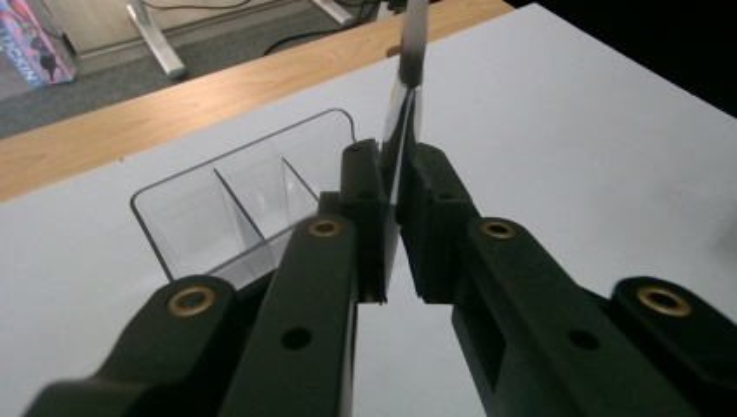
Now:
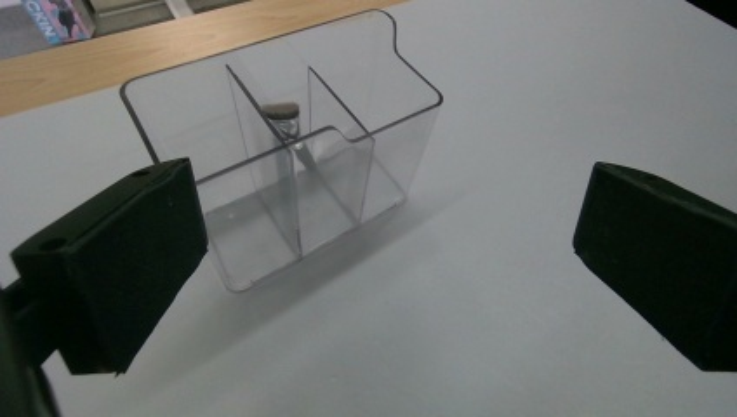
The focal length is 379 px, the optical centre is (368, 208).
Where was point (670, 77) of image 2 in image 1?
[604, 123]
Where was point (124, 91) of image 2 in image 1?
[133, 201]
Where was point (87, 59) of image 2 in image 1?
[84, 133]
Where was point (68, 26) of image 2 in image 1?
[50, 70]
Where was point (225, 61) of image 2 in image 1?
[213, 166]
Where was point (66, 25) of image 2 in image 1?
[48, 69]
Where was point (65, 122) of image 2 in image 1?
[69, 199]
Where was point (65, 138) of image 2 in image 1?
[69, 214]
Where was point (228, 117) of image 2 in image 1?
[217, 204]
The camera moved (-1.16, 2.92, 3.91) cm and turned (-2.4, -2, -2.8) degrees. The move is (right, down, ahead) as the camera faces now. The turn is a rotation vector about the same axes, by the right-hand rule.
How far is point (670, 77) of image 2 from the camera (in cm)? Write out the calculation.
In image 1: (604, 123)
Lens distortion: small
Without the rotation = (604, 123) rotated by (2.4, 2, 2.8) degrees = (630, 116)
Disparity in x = 630 - 670 = -40 px
Pixels from centre = 630 - 368 = 262 px
Depth = (focal length * move right - pixels from centre * move ahead) / disparity = (379 * (-1.16) - 262 * 3.91) / (-40) = (-439.64 - 1024.42) / (-40) = -1464.06 / (-40) = 36.6 cm
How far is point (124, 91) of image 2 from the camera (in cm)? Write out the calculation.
In image 1: (133, 201)
Lens distortion: small
Without the rotation = (133, 201) rotated by (2.4, 2, 2.8) degrees = (151, 174)
Disparity in y = 174 - 91 = 83 px
Pixels from centre = 174 - 208 = -34 px
Depth = (focal length * move down - pixels from centre * move ahead) / disparity = (379 * 2.92 - (-34) * 3.91) / 83 = (1106.68 - (-132.94)) / 83 = 1239.62 / 83 = 14.9 cm
